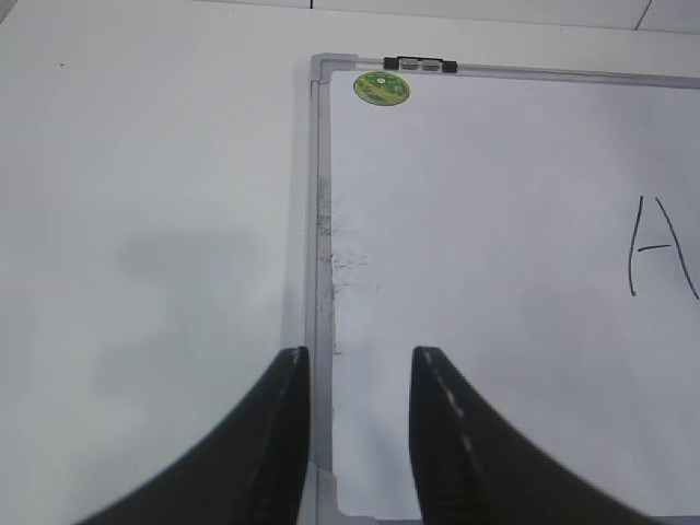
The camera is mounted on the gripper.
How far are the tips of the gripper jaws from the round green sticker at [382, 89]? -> Around 41.1 cm
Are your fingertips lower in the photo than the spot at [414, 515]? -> No
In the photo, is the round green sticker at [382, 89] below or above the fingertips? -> Above
